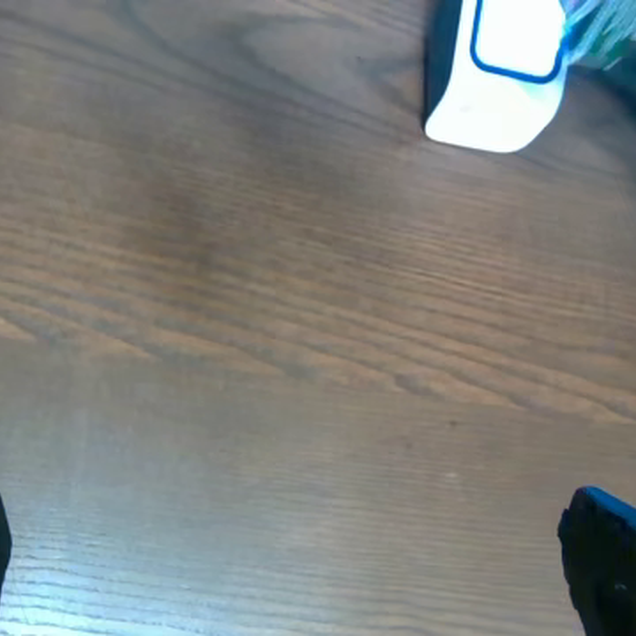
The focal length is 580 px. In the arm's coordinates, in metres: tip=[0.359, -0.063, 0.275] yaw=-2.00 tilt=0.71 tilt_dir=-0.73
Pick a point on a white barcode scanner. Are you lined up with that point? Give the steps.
White barcode scanner: at (493, 62)
Spot straight below the gripper: (168, 465)
Gap right in the image ≈ 0.207 m
Gap up in the image ≈ 0.276 m
Image right, in the arm's axes = (cos(yaw), sin(yaw)) = (cos(-2.00), sin(-2.00)) = (-0.416, -0.909)
Image up, in the arm's axes = (-sin(yaw), cos(yaw)) = (0.909, -0.416)
Move = gap right × image right + gap up × image up = 0.207 × (-0.416, -0.909) + 0.276 × (0.909, -0.416) = (0.165, -0.303) m
Target = tip + move = (0.359, -0.063) + (0.165, -0.303) = (0.524, -0.366) m
Distance to move = √(0.165² + (-0.303)²) = 0.345 m
Lined up (within 0.02 m)? 0.345 ≥ 0.02, so no
